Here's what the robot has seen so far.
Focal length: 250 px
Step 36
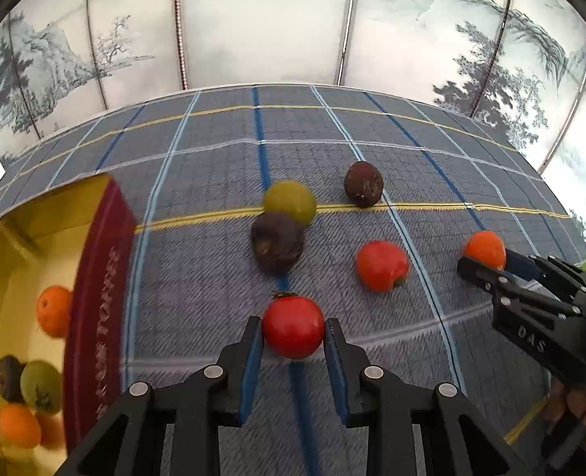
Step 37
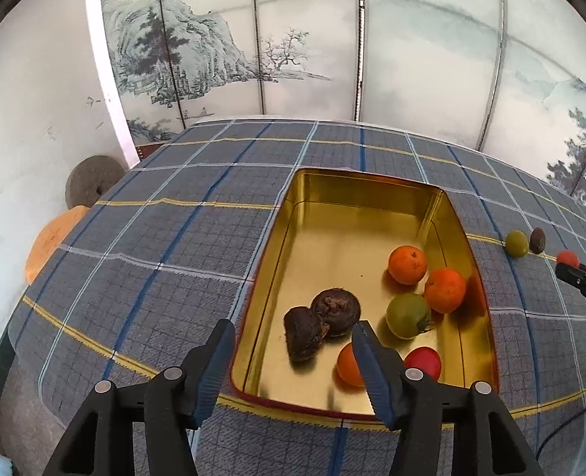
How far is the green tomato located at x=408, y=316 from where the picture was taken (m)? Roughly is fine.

0.16

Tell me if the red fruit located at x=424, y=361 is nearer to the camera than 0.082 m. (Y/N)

N

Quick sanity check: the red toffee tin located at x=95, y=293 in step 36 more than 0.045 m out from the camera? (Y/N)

Y

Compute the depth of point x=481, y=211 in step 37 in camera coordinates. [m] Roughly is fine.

0.30

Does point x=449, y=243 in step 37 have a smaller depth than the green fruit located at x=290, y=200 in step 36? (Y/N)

N

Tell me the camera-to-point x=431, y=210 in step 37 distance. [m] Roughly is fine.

0.27

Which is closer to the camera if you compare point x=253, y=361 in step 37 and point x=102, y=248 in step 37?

point x=253, y=361 in step 37

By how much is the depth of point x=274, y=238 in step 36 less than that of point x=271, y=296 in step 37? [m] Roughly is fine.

0.07

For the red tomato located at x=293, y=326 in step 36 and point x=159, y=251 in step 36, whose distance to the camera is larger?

point x=159, y=251 in step 36

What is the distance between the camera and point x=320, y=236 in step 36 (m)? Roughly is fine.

0.18

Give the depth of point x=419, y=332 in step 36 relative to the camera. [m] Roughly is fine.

0.14

